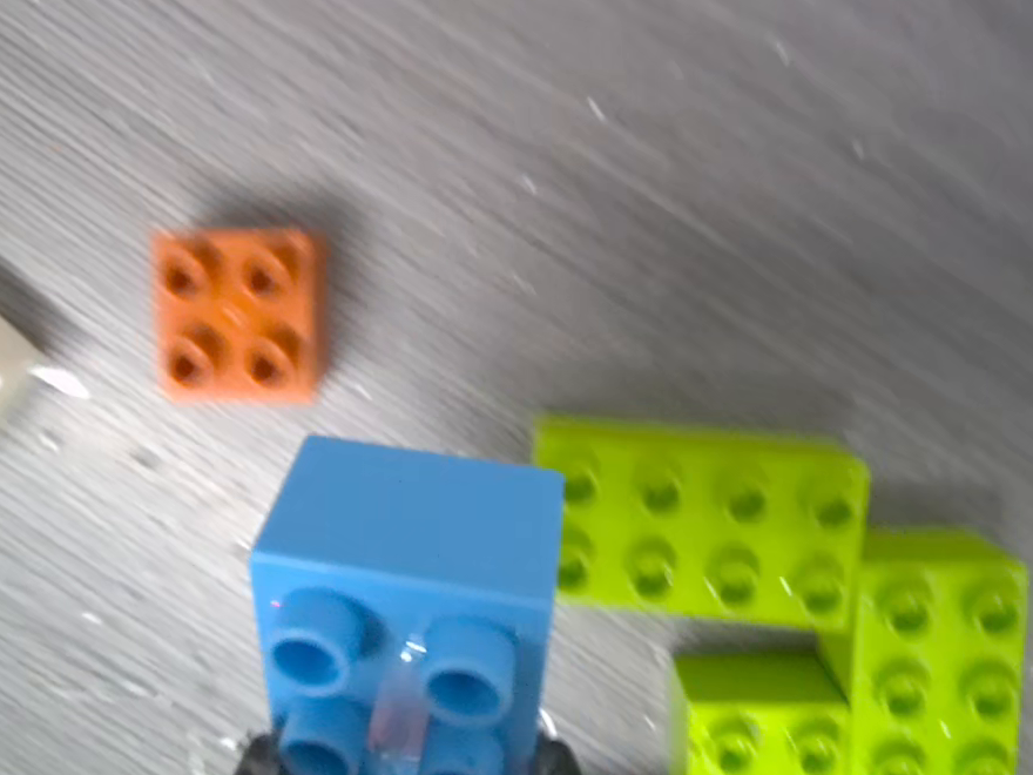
Order the orange brick at column 237, row 281 and the blue brick at column 402, row 554 by distance to the camera: which is closest? Answer: the blue brick
How far is the lime-green brick at column 926, row 662 from where the picture was taken? Answer: about 150 mm
Would you mind estimating how wide the orange brick at column 237, row 281 is? Answer: about 32 mm
